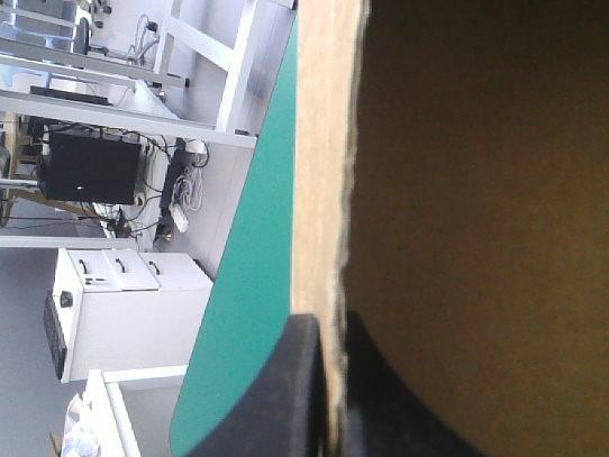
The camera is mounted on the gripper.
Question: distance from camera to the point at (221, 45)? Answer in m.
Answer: Approx. 2.44 m

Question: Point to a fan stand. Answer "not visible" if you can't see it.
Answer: not visible

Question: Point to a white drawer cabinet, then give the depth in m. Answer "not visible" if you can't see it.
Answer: (133, 301), 2.42 m

